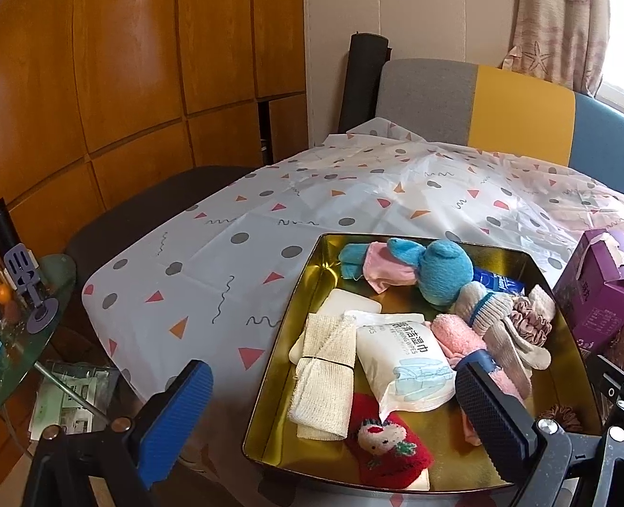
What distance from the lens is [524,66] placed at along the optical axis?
2.465 feet

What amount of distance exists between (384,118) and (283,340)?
1.047 m

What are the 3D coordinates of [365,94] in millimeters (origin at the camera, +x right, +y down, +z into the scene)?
(213, -680, 1096)

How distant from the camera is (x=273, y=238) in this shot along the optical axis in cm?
46.3

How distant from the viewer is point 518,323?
9.07 inches

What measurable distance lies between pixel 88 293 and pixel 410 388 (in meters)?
0.505

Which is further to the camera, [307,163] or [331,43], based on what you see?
[331,43]

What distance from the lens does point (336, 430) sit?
0.175 meters

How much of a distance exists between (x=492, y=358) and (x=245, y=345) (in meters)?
0.243

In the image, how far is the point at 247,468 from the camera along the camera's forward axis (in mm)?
183

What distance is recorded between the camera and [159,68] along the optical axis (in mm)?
735

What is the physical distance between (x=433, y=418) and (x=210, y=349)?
0.230 meters

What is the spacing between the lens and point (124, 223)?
60.3 cm

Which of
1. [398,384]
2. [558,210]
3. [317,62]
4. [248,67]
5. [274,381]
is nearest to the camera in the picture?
[398,384]

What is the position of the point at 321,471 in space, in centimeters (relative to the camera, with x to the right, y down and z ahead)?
(0.5, 16.4, 17.6)

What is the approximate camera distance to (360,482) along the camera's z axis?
16.5cm

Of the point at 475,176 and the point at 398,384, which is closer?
the point at 398,384

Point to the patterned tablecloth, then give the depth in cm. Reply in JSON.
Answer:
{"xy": [221, 247], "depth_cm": 45.5}
